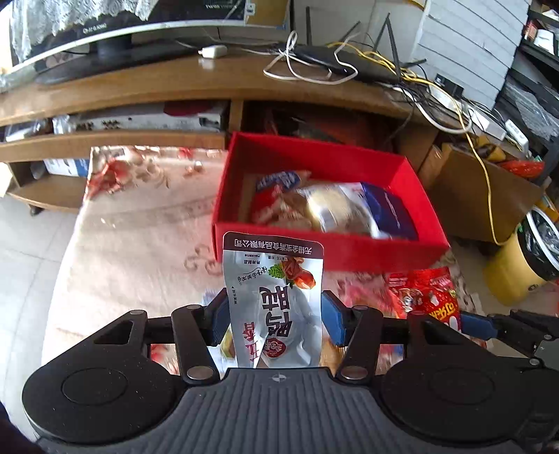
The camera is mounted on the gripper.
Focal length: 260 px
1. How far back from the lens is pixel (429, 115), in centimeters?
approx. 40.2cm
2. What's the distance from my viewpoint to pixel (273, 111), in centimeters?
approx. 44.7cm
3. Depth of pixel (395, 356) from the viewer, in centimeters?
approx. 25.1cm
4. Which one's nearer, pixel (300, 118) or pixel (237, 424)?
pixel (237, 424)
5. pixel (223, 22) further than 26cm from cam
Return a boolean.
true
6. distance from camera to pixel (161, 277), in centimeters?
approx. 27.0cm
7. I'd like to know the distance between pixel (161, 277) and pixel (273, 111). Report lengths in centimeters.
approx. 34.9cm
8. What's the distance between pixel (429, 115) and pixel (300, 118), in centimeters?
approx. 25.5cm
